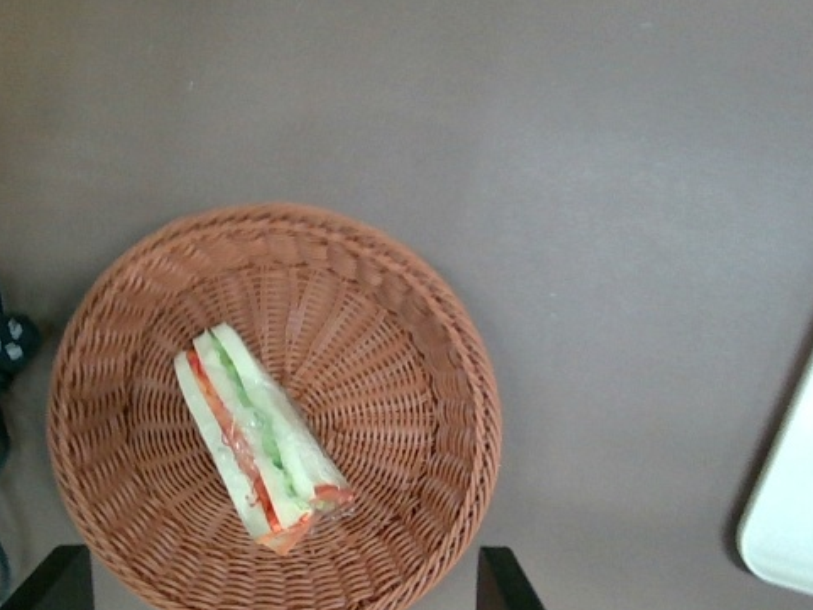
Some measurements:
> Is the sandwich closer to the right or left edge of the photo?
left
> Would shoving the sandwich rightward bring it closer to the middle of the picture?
yes
